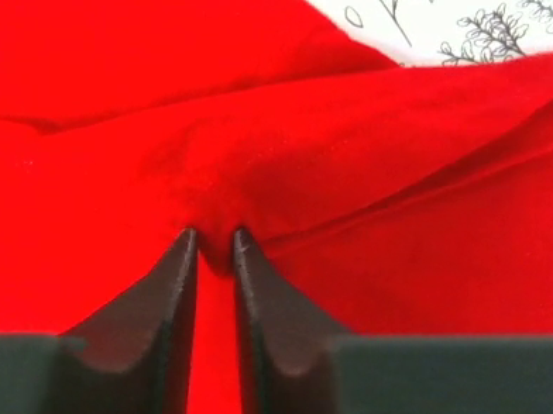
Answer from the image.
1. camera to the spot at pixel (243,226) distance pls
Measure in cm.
15.9 centimetres
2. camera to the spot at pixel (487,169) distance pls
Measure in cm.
14.7 centimetres
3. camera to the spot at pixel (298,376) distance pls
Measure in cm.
4.4 centimetres
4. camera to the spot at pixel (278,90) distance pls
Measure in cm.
14.9 centimetres
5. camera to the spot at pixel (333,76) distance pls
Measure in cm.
14.6 centimetres
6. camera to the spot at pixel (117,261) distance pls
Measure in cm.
18.4 centimetres
